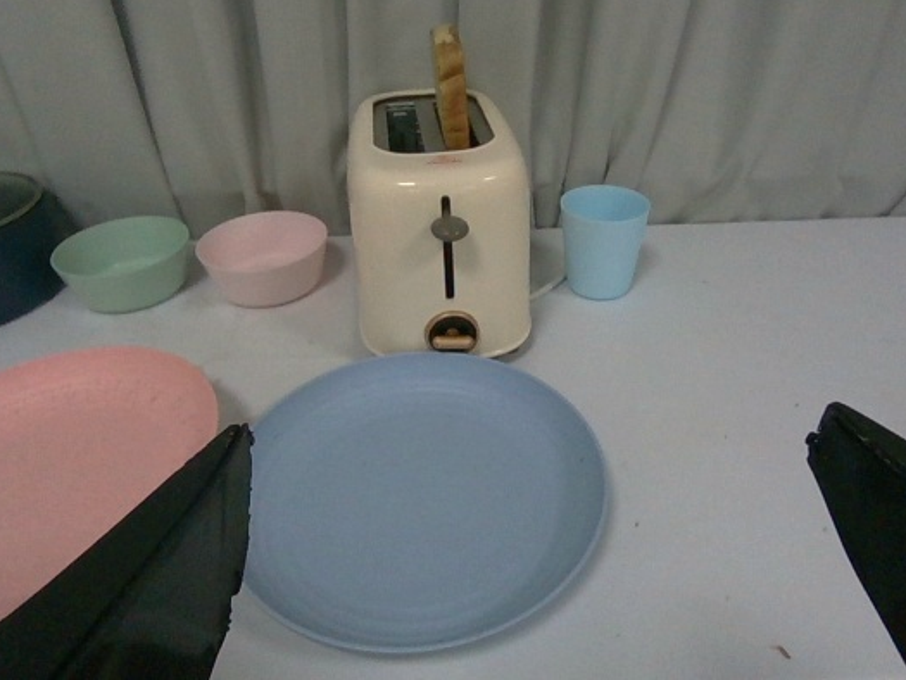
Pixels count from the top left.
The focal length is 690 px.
Vertical direction from the tool axis to the blue plate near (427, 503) in wrist view: down
the blue plate L/R of the jaws: left
the cream toaster left/right of gripper: left
end effector to the cream toaster axial (cm): 34.5
the blue plate distance along gripper axis (cm): 21.7
